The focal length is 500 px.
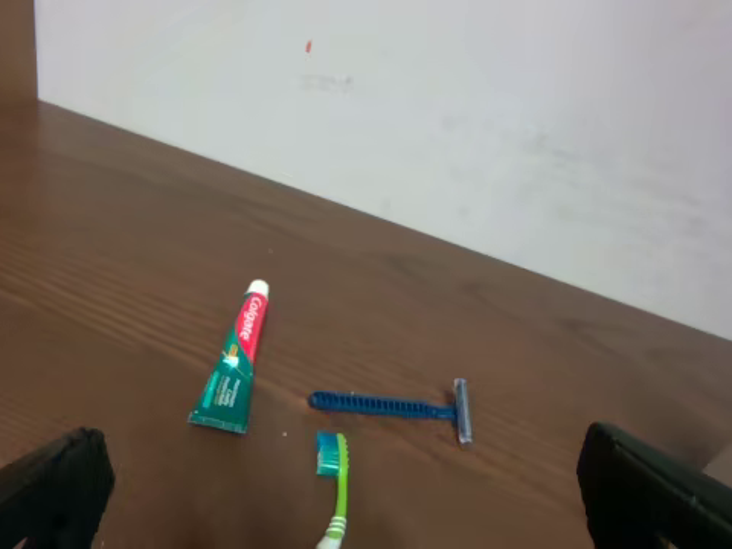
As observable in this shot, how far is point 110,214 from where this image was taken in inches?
18.04

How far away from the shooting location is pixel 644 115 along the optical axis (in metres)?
0.53

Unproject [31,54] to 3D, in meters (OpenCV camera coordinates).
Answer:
(-0.430, -0.283, 0.603)

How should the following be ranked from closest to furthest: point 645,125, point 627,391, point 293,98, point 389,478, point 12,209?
1. point 389,478
2. point 12,209
3. point 627,391
4. point 645,125
5. point 293,98

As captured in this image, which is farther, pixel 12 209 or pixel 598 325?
pixel 598 325

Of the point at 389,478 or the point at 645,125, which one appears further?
the point at 645,125

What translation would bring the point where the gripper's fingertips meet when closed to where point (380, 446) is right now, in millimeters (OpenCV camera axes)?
(16, 76, 224)

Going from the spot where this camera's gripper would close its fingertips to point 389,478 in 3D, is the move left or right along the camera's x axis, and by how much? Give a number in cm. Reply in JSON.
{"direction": "right", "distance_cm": 2.1}

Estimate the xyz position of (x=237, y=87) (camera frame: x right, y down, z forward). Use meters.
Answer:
(-0.156, -0.225, 0.587)

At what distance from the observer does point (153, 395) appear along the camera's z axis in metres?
0.30

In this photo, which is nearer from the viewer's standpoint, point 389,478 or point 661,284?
point 389,478

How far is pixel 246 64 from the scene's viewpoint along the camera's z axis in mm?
572

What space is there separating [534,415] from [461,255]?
0.25 metres

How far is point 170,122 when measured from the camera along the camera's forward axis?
0.62 m

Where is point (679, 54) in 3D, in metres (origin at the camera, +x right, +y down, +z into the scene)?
(0.302, -0.213, 0.497)

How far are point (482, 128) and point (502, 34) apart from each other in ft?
0.31

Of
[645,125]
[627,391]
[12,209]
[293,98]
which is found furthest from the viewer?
[293,98]

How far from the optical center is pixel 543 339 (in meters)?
0.50

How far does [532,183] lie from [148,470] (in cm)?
48.9

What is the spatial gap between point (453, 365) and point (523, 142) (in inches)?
11.07

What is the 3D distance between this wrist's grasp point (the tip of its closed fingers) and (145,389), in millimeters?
245

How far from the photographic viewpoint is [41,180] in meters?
0.47

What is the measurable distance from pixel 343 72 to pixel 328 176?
12.3cm

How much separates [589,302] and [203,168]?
0.49 m

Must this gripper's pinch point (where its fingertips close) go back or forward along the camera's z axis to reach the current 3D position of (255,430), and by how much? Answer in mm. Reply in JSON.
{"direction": "forward", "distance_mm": 204}

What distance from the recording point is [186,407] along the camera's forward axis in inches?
11.70

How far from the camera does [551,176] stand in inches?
22.43
